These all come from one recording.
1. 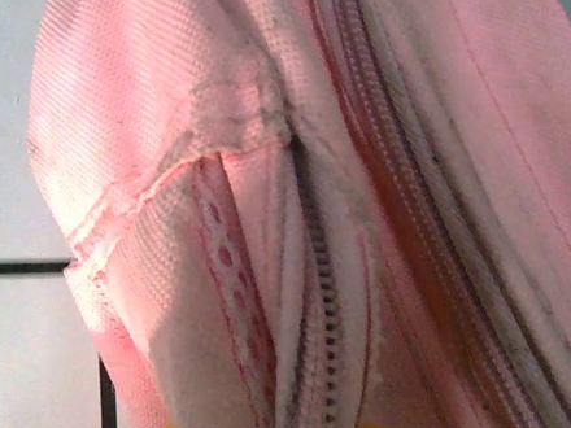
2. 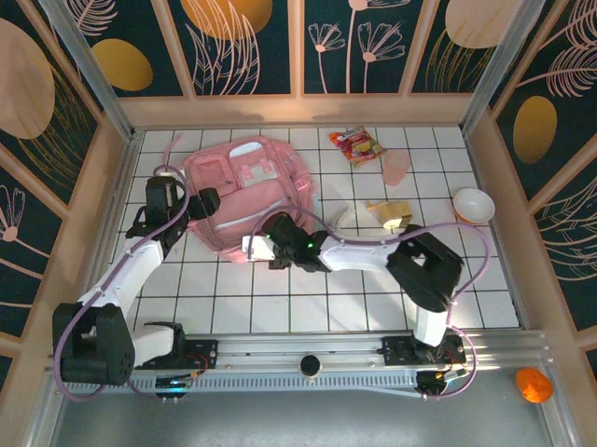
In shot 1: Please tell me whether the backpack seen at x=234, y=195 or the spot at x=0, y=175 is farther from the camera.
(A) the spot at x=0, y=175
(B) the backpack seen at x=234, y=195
(A)
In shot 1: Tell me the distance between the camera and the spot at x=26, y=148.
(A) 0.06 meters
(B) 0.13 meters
(B)
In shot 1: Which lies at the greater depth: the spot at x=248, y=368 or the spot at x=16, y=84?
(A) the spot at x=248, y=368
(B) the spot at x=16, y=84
(B)
